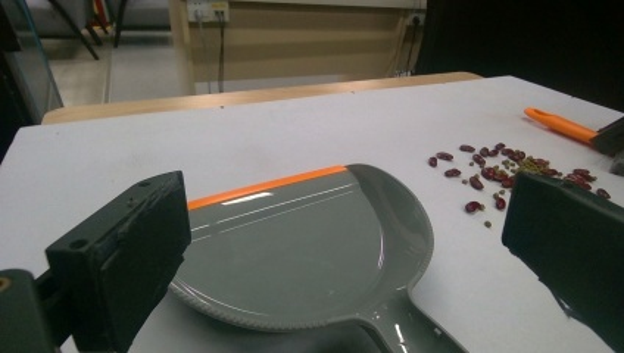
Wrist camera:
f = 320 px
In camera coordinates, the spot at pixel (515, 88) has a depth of 59 cm.
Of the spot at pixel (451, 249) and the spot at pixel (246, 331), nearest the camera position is the spot at pixel (246, 331).
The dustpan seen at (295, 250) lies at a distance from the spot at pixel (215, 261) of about 5 cm.
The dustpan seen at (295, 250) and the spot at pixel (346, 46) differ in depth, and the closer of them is the dustpan seen at (295, 250).
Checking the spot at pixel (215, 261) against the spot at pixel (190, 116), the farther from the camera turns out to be the spot at pixel (190, 116).
